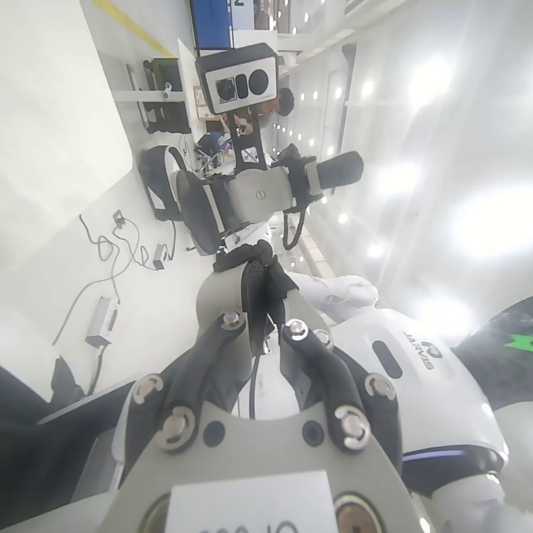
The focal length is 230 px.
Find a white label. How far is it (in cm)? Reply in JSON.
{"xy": [289, 508], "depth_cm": 4.5}
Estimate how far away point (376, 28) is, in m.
4.584
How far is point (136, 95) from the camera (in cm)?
167.0
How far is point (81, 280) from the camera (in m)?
1.260
